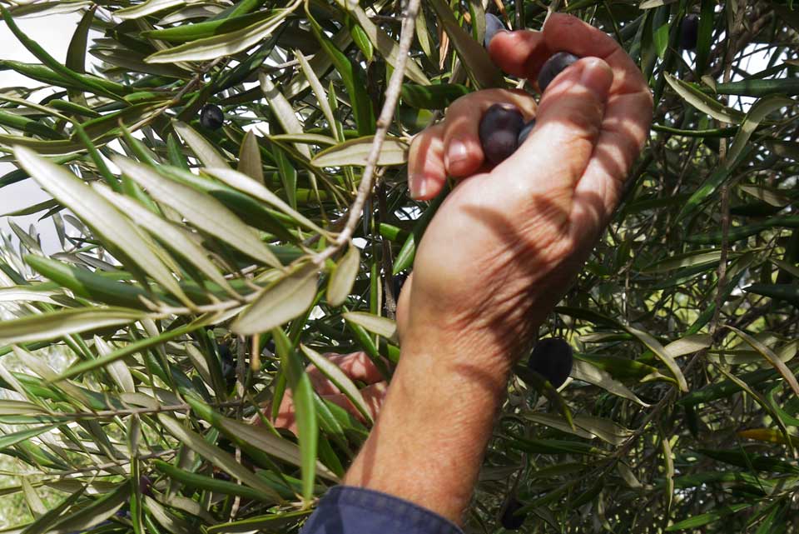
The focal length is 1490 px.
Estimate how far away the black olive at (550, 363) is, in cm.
62.7
